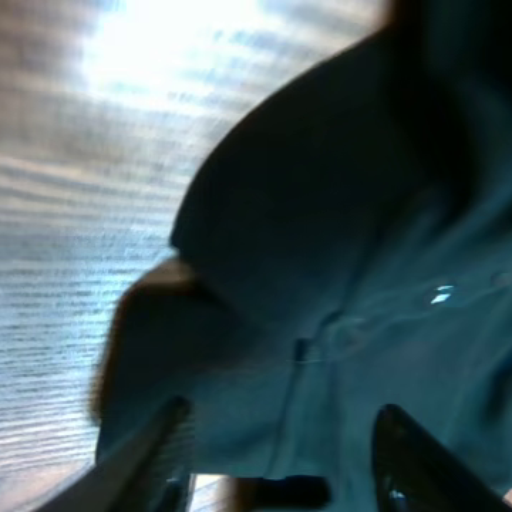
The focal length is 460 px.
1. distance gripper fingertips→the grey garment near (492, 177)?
It measures 0.106 m.
